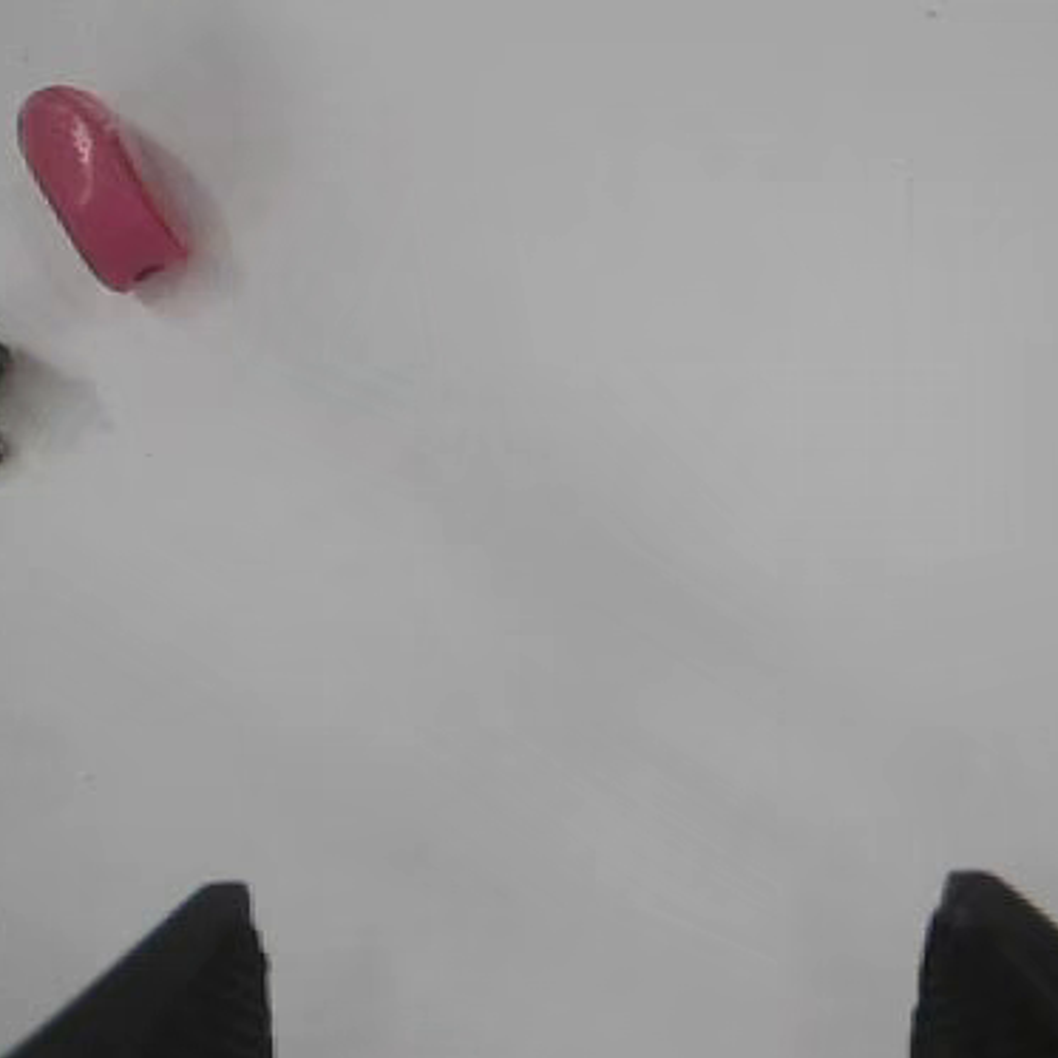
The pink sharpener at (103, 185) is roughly 2.0 centimetres across.
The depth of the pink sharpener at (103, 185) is 28.5 centimetres.
